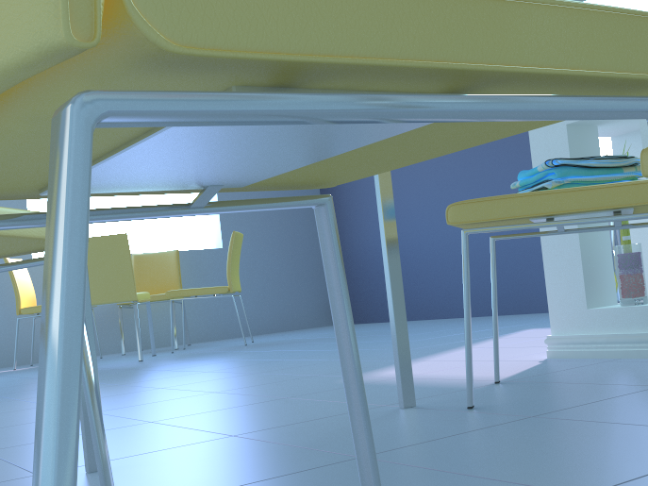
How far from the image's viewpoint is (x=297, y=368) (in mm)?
2882

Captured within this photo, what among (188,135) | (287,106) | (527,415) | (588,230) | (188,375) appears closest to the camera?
(287,106)

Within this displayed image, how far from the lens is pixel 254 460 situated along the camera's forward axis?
4.03 feet

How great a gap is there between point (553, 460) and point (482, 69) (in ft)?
2.41

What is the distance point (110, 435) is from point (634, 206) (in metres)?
1.08

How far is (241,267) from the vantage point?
6.61 meters

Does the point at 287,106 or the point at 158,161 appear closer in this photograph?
the point at 287,106

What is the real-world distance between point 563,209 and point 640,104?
1.01m

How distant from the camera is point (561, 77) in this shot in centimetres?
47

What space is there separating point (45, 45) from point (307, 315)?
663cm

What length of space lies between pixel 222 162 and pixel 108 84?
21 cm

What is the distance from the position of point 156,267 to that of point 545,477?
5.21 m

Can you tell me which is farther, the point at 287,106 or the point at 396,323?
the point at 396,323

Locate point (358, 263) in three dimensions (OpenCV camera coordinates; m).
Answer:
(0.28, 0.17, 6.72)

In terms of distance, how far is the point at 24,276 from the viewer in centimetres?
529

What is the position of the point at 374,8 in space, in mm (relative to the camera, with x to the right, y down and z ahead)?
(23, -106, 387)

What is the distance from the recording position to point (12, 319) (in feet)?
18.3

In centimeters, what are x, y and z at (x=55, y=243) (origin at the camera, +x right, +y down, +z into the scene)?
(-10, 0, 30)

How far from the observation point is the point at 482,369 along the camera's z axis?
221 cm

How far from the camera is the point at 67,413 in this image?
0.28 m

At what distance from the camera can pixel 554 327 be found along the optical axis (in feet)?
7.60

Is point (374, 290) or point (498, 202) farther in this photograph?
point (374, 290)

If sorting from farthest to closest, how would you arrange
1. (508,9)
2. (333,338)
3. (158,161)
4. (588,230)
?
(333,338) → (588,230) → (158,161) → (508,9)
